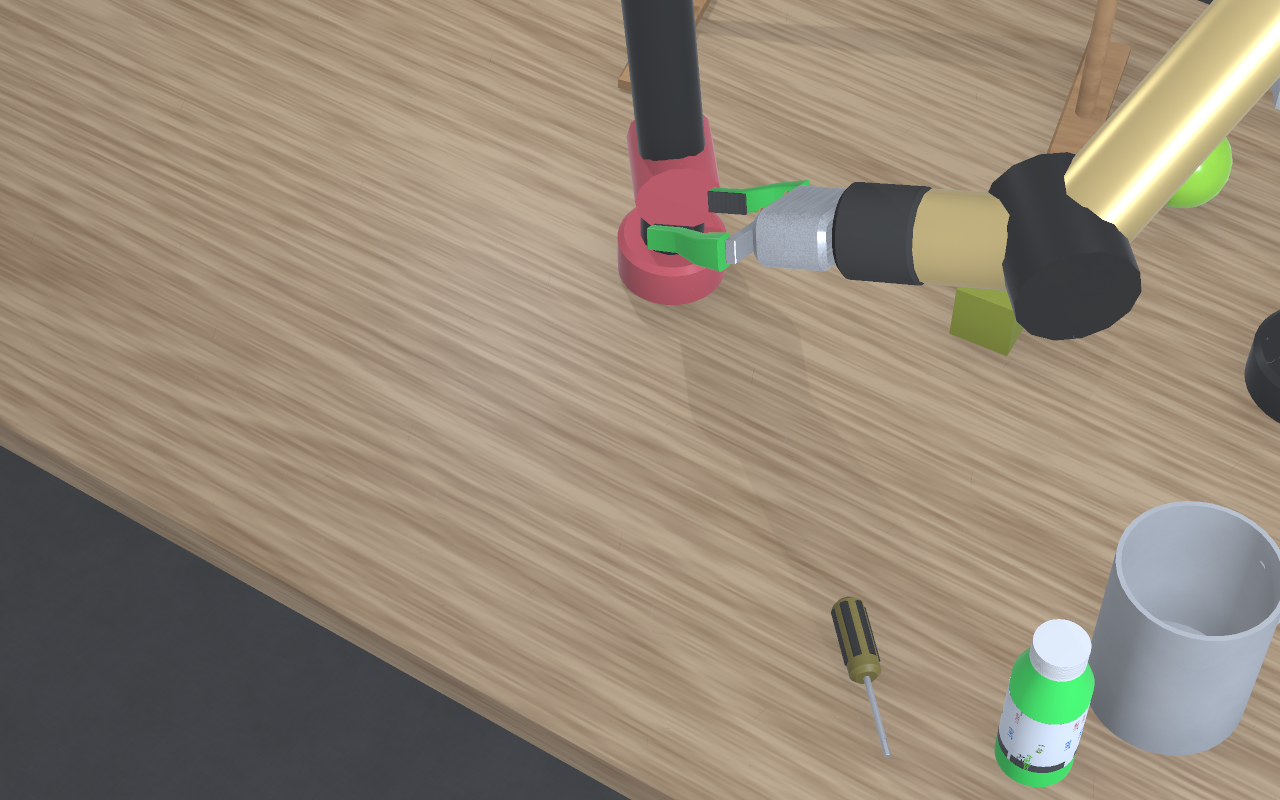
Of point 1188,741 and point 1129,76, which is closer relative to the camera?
point 1188,741

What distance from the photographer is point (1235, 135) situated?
5.207ft

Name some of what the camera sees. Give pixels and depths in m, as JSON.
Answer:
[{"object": "screwdriver", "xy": [859, 652], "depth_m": 1.289}]

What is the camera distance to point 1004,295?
1.43 m

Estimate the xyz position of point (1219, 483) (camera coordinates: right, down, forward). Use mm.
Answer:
(350, 50, 1392)

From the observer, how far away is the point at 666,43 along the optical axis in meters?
1.33

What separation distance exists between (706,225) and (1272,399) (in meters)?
0.37

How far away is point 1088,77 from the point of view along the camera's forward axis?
155.2cm

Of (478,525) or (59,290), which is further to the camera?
(59,290)

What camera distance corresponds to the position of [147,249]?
1513 millimetres

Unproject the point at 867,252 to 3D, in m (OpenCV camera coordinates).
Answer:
(0.116, -0.076, 1.181)

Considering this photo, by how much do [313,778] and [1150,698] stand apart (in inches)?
40.58

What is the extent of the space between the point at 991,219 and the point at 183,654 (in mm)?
1222

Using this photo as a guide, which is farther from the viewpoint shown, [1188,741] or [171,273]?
[171,273]

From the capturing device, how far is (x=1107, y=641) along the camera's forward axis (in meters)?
1.24

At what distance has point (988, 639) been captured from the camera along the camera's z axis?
1.32 metres

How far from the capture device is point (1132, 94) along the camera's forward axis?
3.762 feet

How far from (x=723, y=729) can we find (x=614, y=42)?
574 mm
